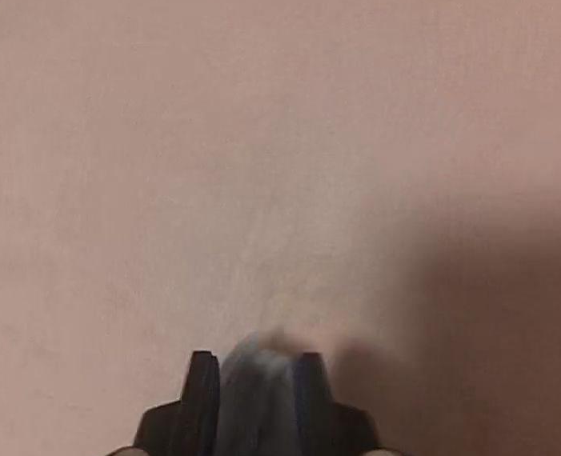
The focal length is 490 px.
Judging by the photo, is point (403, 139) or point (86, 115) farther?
point (86, 115)

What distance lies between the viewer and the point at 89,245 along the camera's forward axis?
209 millimetres

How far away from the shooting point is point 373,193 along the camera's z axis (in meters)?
0.174

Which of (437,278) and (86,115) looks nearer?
(437,278)

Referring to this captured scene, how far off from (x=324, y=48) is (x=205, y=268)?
105 millimetres

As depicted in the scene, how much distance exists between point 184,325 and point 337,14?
5.81 inches

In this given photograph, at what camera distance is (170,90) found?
223 millimetres

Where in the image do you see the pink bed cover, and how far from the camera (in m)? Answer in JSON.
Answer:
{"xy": [339, 82], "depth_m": 0.193}

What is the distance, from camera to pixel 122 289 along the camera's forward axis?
0.642 ft

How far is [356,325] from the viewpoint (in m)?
0.161

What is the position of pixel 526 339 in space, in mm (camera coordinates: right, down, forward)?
(80, 35, 141)

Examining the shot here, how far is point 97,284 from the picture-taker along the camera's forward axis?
7.90 inches

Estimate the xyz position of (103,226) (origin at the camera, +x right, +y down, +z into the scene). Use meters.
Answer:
(-0.079, -0.001, 0.210)

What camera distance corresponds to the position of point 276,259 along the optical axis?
17.8 centimetres

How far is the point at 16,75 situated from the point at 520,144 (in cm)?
29.2

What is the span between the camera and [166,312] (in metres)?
0.186

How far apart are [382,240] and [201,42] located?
0.442 ft

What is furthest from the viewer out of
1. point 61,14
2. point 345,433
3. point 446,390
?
point 61,14
